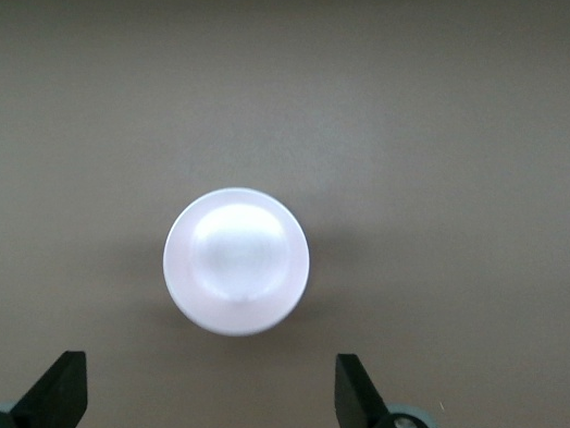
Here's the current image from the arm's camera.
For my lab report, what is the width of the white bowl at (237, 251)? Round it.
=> 5 inches.
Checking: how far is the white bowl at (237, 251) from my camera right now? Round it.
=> 15 inches.
